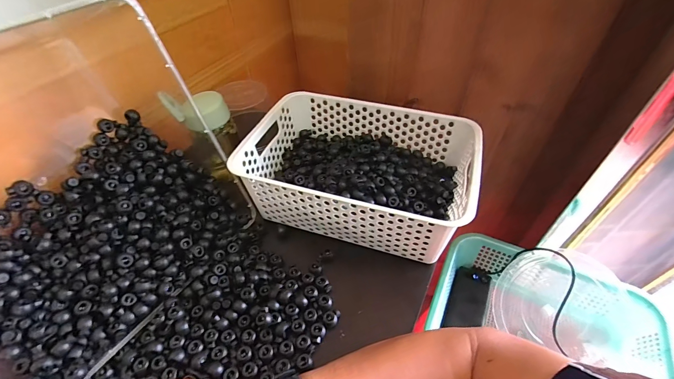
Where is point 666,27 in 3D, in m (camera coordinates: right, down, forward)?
(0.394, -0.194, 0.362)

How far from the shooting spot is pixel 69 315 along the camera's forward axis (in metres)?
0.35

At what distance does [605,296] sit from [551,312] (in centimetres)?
10.2

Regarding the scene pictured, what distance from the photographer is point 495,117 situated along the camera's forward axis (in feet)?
1.91

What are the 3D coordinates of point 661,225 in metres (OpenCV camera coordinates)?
(0.798, 0.090, 0.736)

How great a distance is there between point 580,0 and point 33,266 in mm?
767

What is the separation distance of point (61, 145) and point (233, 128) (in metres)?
0.22

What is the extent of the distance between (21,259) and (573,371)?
549 mm

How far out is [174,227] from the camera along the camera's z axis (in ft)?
1.32

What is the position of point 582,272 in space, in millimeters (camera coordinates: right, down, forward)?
(489, 165, 600)

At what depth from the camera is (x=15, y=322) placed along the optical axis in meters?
0.34

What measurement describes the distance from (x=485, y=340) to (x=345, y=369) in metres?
0.13

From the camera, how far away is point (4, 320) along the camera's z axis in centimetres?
33.1

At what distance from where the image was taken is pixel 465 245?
67.9 centimetres

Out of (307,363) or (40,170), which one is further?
(40,170)

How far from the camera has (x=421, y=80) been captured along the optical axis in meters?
0.55

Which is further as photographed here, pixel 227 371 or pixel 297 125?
pixel 297 125

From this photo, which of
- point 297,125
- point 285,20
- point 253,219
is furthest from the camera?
point 285,20

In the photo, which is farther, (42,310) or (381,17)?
(381,17)

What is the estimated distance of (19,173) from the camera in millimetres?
400

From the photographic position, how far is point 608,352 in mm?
567

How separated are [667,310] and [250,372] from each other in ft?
5.43

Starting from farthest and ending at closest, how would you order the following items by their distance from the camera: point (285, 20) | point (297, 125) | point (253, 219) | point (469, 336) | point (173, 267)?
point (285, 20) → point (297, 125) → point (253, 219) → point (173, 267) → point (469, 336)
